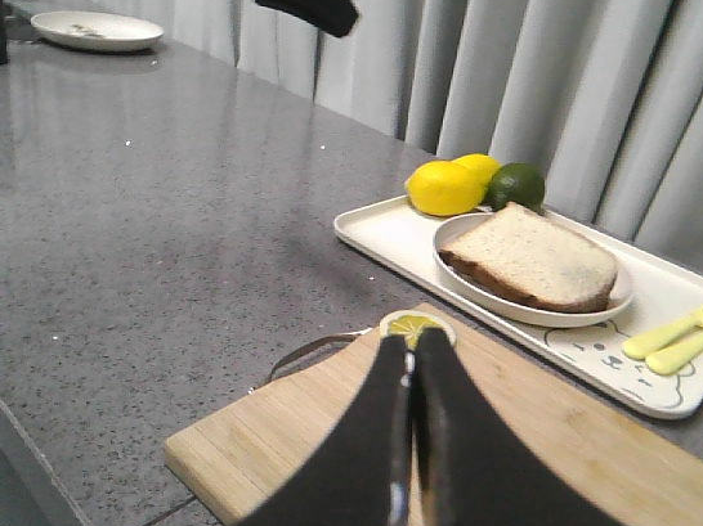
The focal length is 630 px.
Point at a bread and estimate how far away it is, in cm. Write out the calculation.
Location: (533, 263)
Edge pixels: (471, 230), (607, 300)
Apparent size = sqrt((607 - 471)**2 + (300 - 230)**2) = 153 px
Physical size ~ 13.8 cm
Distance from the camera = focal length * physical size / apparent size = 630 * 13.8 / 153 = 56.8 cm
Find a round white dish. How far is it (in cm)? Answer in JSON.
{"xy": [93, 31], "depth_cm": 123.0}
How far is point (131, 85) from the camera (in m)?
1.008
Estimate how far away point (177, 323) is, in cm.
47.5
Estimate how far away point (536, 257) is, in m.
0.569
